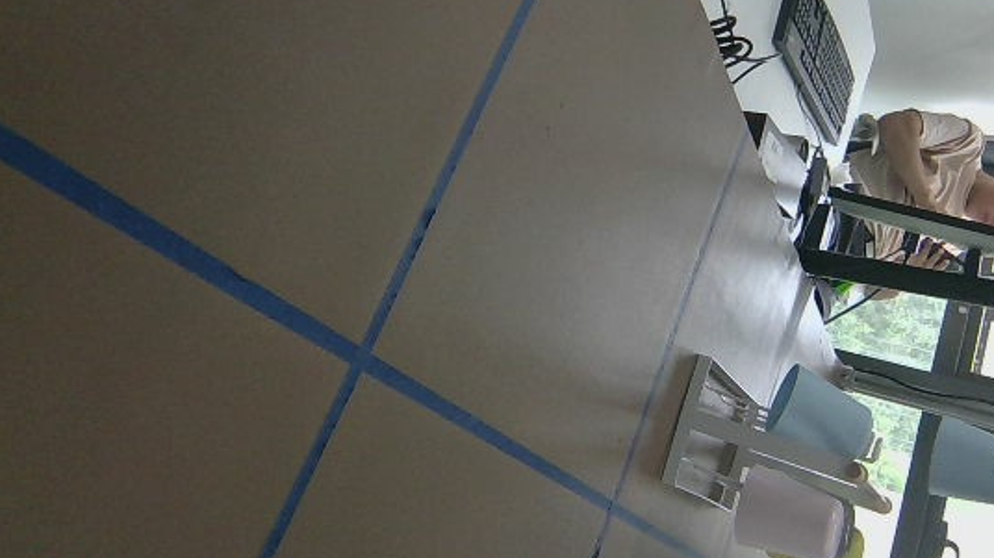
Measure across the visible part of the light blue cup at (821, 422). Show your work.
Real span ≈ 6.0 cm
Endpoints: (813, 446), (834, 387)
Span in pixels = √((834 - 813)² + (446 - 387)²) = 63 px
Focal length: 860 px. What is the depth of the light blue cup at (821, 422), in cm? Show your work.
Depth = focal length · real span / span in pixels = 860 · 6.0 / 63 = 81.9 cm
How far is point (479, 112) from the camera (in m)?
0.490
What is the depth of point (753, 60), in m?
1.164
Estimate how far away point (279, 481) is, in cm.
40.4
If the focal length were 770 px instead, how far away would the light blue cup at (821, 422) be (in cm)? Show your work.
Depth = focal length · real span / span in pixels = 770 · 6.0 / 63 = 73.3 cm
